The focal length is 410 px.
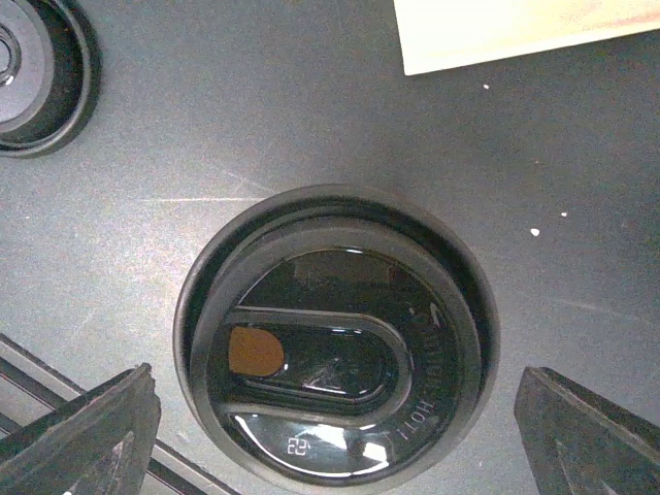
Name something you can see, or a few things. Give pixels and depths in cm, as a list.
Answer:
- takeout coffee (335, 340): 9.9 cm

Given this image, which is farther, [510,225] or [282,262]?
[510,225]

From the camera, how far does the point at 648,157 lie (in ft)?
0.68

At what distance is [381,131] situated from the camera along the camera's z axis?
208 millimetres

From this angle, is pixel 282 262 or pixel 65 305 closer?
pixel 282 262

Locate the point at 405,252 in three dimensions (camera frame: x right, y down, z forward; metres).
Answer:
(0.019, 0.001, 0.094)

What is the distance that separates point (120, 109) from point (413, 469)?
211 millimetres

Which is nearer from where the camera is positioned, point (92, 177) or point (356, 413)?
point (356, 413)

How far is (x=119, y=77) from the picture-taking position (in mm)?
205

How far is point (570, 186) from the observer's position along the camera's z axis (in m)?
0.21

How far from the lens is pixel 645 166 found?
208mm

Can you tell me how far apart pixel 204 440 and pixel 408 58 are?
23.9 centimetres

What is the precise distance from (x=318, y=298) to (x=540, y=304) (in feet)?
0.57

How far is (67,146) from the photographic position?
211mm

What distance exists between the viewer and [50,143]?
20.3cm

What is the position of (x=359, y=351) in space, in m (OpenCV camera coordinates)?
(0.008, 0.025, 0.100)

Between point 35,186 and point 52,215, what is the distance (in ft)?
0.06

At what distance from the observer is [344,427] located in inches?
3.97
